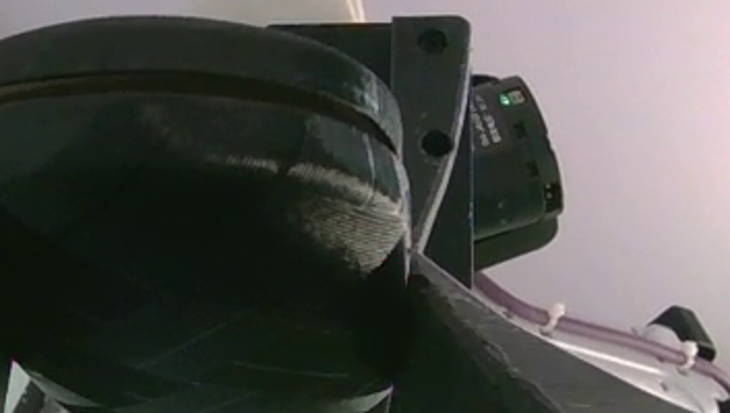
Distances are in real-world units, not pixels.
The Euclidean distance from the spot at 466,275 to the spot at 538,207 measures 4 inches.
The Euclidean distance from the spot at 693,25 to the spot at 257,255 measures 29 inches.
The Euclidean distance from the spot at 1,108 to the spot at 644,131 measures 30 inches.
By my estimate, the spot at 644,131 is 32 inches from the camera.
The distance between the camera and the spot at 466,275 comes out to 10 inches.
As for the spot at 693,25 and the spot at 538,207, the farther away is the spot at 693,25.
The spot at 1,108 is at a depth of 4 inches.
